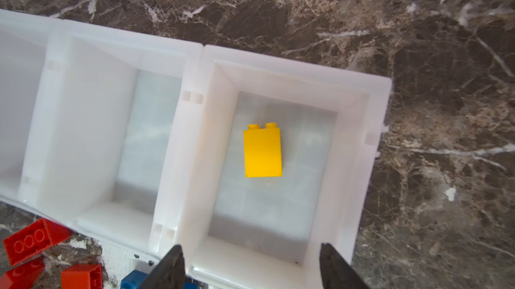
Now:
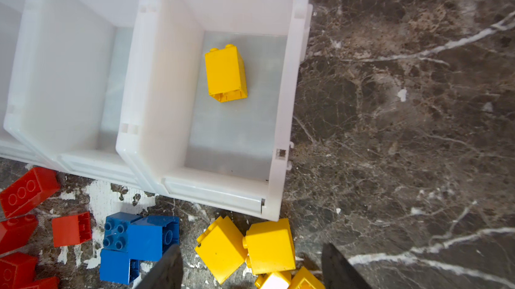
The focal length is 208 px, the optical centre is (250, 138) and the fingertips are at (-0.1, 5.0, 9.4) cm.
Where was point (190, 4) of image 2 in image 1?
[233, 79]
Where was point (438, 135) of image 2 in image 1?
[484, 243]
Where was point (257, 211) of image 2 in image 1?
out of view
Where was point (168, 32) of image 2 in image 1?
[210, 118]
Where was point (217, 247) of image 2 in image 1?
out of view
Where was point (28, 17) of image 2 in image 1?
[49, 77]
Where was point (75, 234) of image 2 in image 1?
out of view
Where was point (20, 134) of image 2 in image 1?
[35, 207]
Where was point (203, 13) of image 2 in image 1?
[244, 82]
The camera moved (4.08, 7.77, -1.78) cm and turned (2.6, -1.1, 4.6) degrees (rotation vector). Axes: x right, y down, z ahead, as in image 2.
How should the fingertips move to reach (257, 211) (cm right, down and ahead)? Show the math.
In image 1: out of view, so can't triangulate
Depth ≈ 18.2 cm
Right of the camera ≈ 0.6 cm
Down from the camera ≈ 6.0 cm
Offset = (right, down, depth) − fingertips = (0.6, 6.0, 18.2) − (-0.1, 5.0, 9.4) = (0.7, 1.0, 8.8) cm
Is that point where the fingertips would close? no
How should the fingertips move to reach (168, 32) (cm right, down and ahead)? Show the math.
In image 1: (210, 118)
Lens distortion: small
Corrected for the turn = (210, 118) rotated by (-2.6, 1.1, -4.6) degrees = (213, 131)
Parallax in y = 131 − 32 = 99 px
Pixels from centre = 131 − 138 = -7 px
Depth = (focal length × move down − pixels from centre × move ahead) ÷ parallax = (208 × 7.77 − (-7) × (-1.78)) ÷ 99 = (1616.16 − 12.46) ÷ 99 = 1603.7 ÷ 99 = 16.2 cm
Right of the camera ≈ -6.5 cm
Down from the camera ≈ -7.8 cm
Offset = (right, down, depth) − fingertips = (-6.5, -7.8, 16.2) − (-0.1, 5.0, 9.4) = (-6.4, -12.8, 6.8) cm
Is that point where the fingertips would close? no
